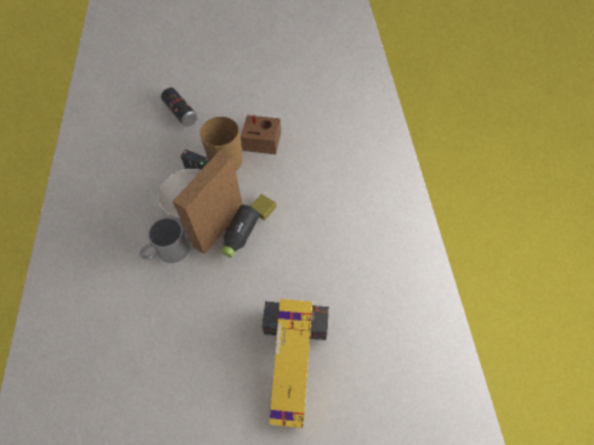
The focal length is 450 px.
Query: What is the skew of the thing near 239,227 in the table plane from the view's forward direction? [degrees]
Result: Roughly 23 degrees.
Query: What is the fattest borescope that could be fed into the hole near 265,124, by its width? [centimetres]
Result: Roughly 3.5 cm.
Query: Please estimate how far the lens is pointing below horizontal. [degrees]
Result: Roughly 60 degrees.
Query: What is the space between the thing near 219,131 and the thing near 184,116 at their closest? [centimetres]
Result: Roughly 12.3 cm.
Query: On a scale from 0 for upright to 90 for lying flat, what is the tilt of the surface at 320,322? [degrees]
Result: Roughly 90 degrees.
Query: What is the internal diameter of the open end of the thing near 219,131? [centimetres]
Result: Roughly 9.8 cm.
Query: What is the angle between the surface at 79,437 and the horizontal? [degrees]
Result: Roughly 0 degrees.
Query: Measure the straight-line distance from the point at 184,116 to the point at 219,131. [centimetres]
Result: Roughly 13.8 cm.
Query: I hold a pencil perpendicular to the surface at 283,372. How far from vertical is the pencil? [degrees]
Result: Roughly 19 degrees.
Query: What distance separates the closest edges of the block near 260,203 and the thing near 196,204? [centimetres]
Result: Roughly 2.1 cm.
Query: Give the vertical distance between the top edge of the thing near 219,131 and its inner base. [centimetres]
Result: Roughly 11.9 cm.
